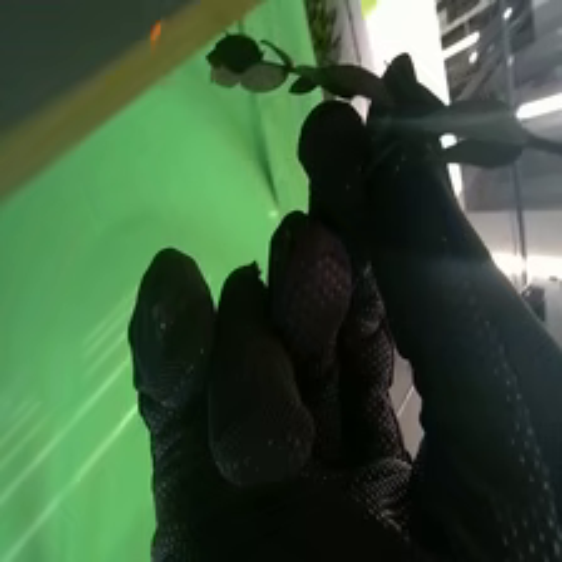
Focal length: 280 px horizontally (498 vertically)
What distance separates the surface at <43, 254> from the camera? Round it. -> 38 inches or so.
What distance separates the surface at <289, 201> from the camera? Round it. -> 52 inches or so.
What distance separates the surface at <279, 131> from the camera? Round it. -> 50 inches or so.
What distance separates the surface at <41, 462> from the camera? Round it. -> 40 inches or so.
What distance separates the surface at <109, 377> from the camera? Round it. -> 43 inches or so.
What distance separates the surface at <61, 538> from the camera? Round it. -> 42 inches or so.
